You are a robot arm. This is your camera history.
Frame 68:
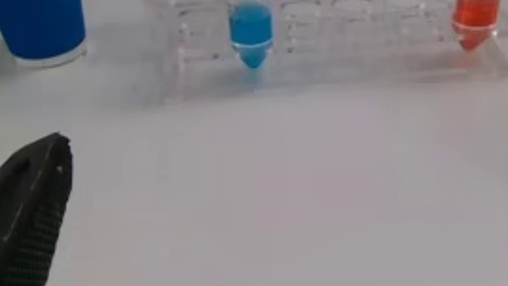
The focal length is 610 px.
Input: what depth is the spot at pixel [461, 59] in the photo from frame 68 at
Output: 420 mm
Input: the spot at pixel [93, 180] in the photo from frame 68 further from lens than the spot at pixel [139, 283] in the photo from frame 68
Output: Yes
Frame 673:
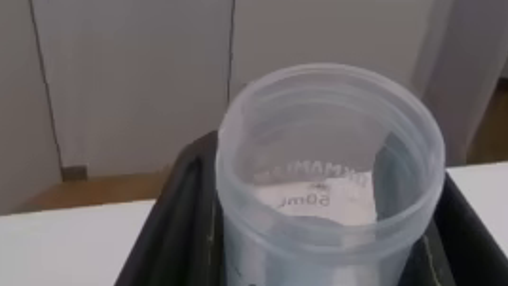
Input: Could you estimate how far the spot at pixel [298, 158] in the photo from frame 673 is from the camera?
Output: 111 mm
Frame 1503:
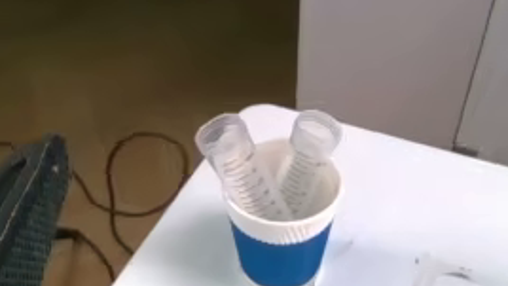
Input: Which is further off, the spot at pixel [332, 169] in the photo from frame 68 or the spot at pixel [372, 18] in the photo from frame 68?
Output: The spot at pixel [372, 18] in the photo from frame 68
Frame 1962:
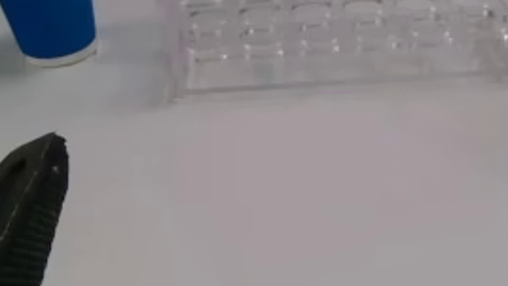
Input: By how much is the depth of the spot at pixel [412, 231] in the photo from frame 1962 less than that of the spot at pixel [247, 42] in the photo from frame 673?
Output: 998 mm
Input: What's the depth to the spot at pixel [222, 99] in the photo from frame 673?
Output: 1409 mm
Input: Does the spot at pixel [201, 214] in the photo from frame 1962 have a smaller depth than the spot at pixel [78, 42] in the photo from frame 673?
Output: Yes
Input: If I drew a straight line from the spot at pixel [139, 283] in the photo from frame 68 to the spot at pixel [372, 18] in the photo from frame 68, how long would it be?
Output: 227 mm
